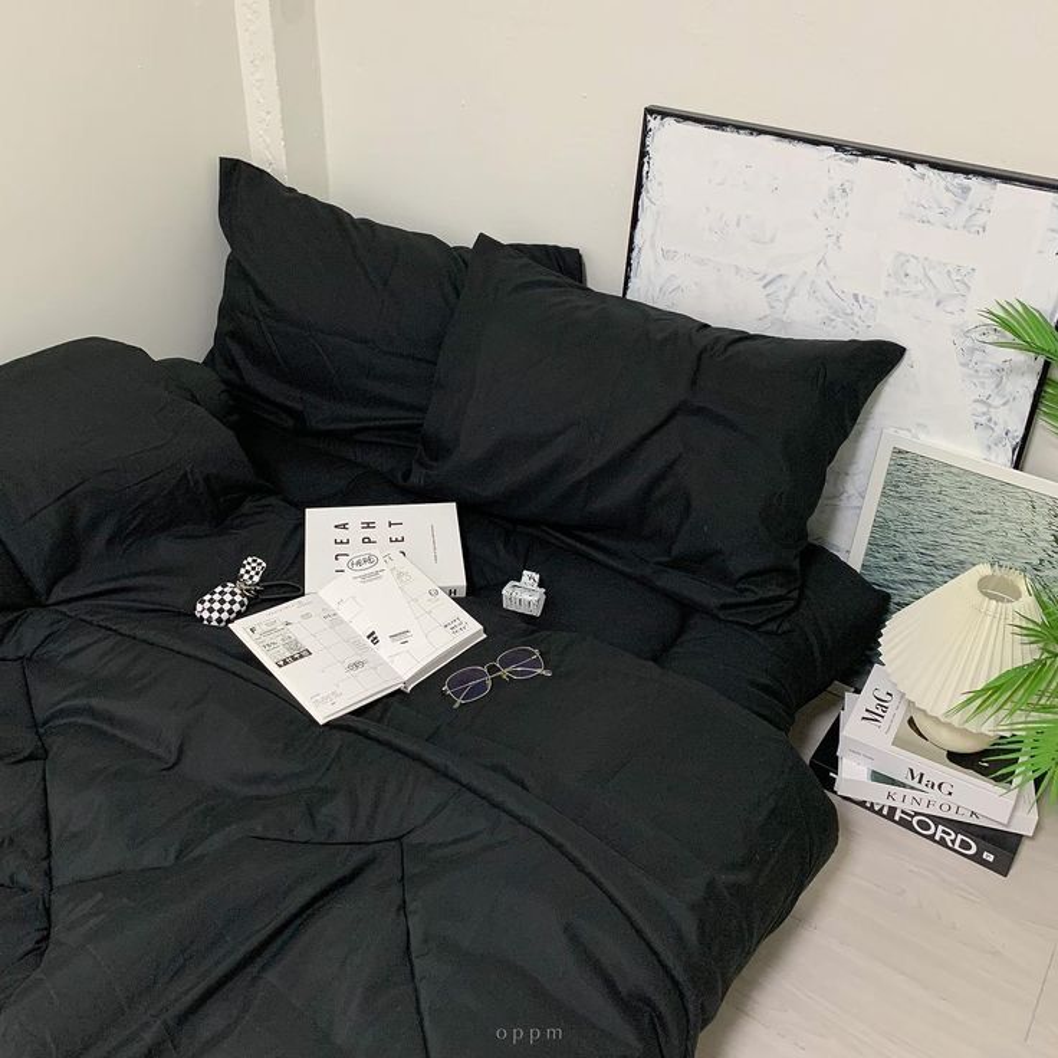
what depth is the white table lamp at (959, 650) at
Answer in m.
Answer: 2.22
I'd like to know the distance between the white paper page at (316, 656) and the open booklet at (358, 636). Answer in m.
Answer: 0.07
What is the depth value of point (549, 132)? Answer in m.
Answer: 2.60
